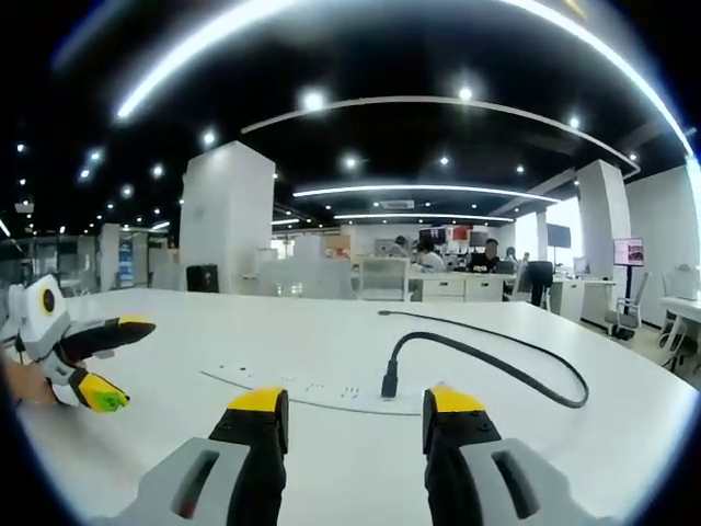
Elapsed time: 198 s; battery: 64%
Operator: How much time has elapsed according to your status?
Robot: The elapsed time is 198 s.
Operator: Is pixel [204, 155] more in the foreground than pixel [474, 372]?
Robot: No.
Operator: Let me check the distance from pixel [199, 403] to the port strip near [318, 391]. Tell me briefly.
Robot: Around 141 millimetres.
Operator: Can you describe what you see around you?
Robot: I'm over a white table in a large open office with a dark ceiling and bright strip lights. A white power strip and a black cable lie in front of me, and another gripper is on the left. People are sitting at desks in the background.
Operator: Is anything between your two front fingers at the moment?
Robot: No, I'm not gripping anything; my front fingers are open.
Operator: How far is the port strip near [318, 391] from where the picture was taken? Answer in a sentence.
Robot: I'd say 243 millimetres.
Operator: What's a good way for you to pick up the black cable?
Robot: Grip it firmly by the plug rather than pulling on the flexible cord.
